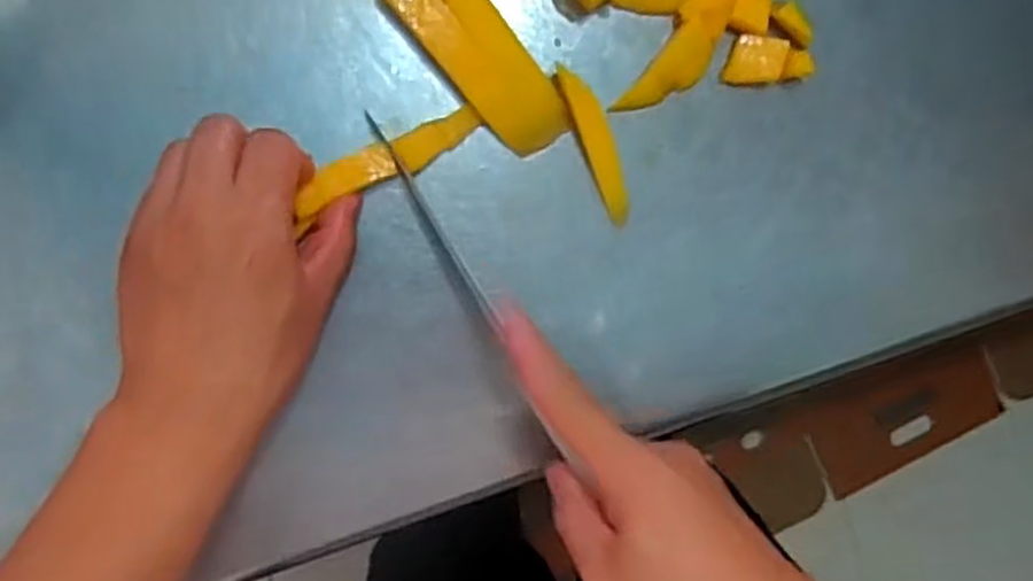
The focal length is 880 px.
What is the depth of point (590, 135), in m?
0.39
